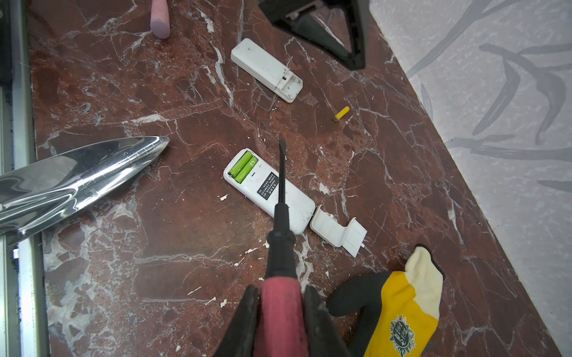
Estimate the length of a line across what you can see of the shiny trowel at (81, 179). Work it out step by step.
Real size ≈ 5.9 cm
Edges: (66, 151), (93, 202)
Size in pixels = √((93 - 66)² + (202 - 151)²) = 58 px
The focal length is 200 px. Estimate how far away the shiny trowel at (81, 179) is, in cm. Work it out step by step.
Distance = focal length · real size / size in pixels = 200 · 5.9 / 58 = 20.3 cm
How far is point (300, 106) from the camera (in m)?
0.370
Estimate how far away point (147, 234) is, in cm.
23.0
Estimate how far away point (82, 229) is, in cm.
21.3
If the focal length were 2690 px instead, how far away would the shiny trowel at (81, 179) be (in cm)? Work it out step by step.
Distance = focal length · real size / size in pixels = 2690 · 5.9 / 58 = 273.6 cm
